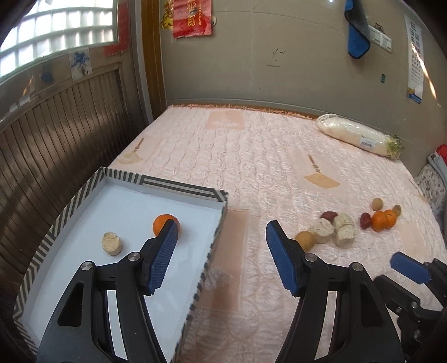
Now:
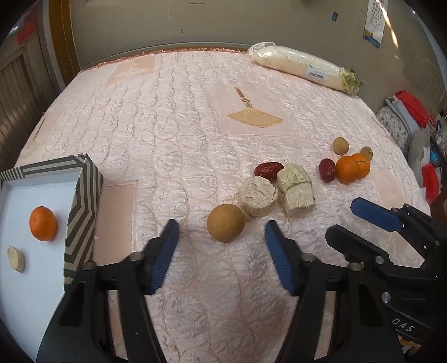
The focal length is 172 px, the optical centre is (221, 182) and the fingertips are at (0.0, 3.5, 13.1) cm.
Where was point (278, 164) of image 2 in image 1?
[335, 213]
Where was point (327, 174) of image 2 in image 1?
[364, 223]
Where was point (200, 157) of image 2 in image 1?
[288, 203]
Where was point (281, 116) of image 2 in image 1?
[339, 181]
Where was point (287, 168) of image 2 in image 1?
[340, 216]
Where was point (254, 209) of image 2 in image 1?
[320, 236]
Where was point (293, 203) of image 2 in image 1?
[342, 236]
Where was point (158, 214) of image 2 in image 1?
[262, 233]
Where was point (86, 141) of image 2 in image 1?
[199, 172]
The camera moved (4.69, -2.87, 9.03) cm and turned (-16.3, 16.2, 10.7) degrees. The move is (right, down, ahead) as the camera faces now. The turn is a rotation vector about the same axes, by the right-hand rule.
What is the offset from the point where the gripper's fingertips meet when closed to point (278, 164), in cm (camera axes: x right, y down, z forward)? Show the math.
Match in image 1: (335, 213)
Lens distortion: too large to triangulate
Depth ≈ 15.1 cm
Right of the camera ≈ 5.2 cm
Down from the camera ≈ -1.6 cm
From the fingertips = (right, down, depth) − fingertips = (5.2, -1.6, 15.1) − (0.0, 3.5, 13.1) = (5.2, -5.1, 2.0) cm
If I closed now, would that point be between the fingertips? no
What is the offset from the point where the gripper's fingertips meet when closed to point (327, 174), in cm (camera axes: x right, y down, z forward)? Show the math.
Match in image 1: (364, 223)
Lens distortion: too large to triangulate
Depth ≈ 16.1 cm
Right of the camera ≈ 11.5 cm
Down from the camera ≈ -0.9 cm
From the fingertips = (right, down, depth) − fingertips = (11.5, -0.9, 16.1) − (0.0, 3.5, 13.1) = (11.5, -4.4, 3.0) cm
If I closed now, would that point be between the fingertips? no
